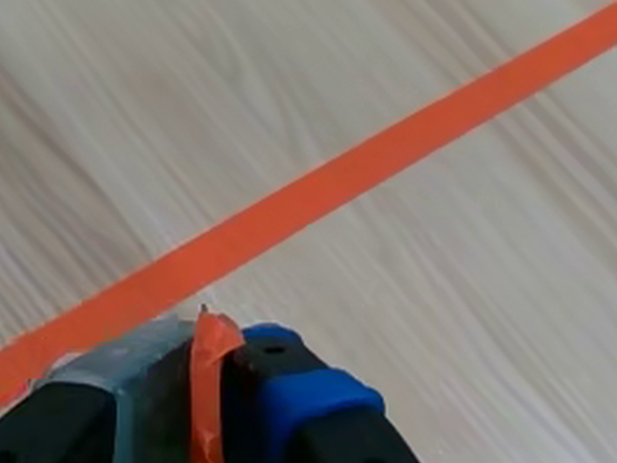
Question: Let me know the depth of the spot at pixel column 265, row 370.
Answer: 0.107 m

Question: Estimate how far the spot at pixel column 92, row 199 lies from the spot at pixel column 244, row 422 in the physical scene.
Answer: 0.268 m

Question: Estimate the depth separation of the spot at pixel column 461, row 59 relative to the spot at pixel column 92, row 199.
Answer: 0.063 m

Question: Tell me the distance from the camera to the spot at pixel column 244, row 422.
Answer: 0.111 m

